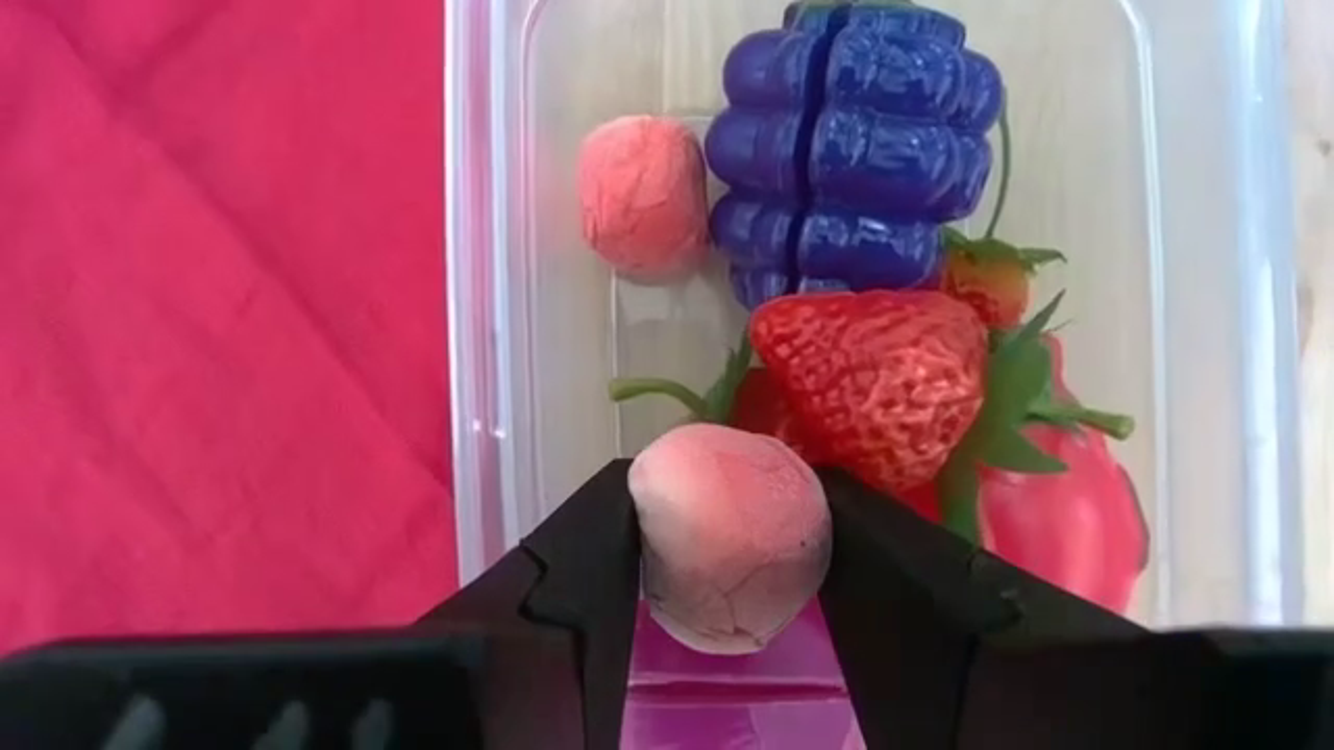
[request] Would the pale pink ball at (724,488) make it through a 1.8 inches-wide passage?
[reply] Yes.
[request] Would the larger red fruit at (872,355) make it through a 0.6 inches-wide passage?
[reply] No.
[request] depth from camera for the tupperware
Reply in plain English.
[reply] It's 6.0 inches away.
